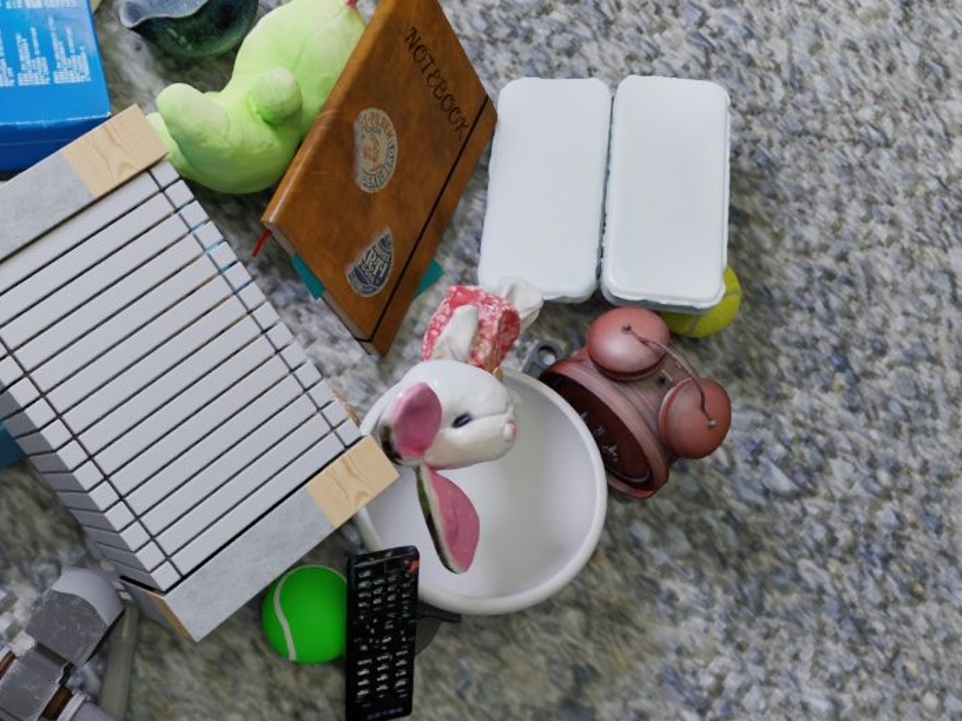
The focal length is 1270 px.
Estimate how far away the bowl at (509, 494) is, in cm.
86.9
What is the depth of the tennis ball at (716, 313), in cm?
98.9
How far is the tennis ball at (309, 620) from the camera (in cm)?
83.4
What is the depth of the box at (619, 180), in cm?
97.8
